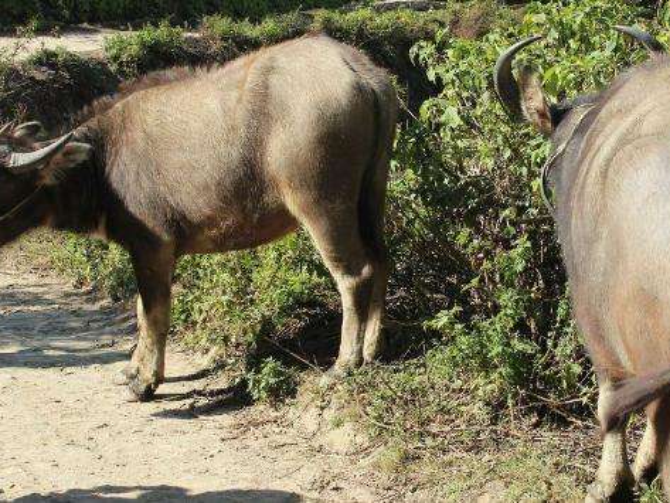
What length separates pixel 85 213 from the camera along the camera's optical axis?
7473 millimetres

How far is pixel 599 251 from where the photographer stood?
12.7 ft

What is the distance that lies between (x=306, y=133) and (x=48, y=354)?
2.98m

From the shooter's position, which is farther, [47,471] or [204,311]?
[204,311]

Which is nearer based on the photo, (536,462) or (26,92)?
(536,462)

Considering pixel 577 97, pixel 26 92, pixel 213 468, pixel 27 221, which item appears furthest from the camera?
pixel 26 92

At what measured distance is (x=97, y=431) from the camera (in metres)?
6.70

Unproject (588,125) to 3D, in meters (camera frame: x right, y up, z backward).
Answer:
(1.06, 0.53, -4.62)

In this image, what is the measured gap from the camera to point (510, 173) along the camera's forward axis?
21.1ft

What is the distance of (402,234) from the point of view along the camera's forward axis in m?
7.17

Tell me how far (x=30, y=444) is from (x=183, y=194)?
180 cm

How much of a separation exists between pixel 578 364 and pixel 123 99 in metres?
3.69

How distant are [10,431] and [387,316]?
8.04ft

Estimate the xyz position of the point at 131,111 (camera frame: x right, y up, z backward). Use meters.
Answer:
(-1.37, 0.94, -7.47)

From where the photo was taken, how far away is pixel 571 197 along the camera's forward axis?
4349 mm

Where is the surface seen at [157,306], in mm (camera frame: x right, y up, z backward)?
(-1156, -361, -7244)

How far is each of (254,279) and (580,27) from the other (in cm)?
305

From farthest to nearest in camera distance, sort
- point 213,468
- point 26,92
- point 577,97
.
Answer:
point 26,92
point 213,468
point 577,97

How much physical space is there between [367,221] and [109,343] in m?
2.72

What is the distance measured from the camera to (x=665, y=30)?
608 centimetres

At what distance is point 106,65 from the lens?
17.4 metres

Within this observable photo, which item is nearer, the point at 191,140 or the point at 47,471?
the point at 47,471

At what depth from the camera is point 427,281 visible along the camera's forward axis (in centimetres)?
715
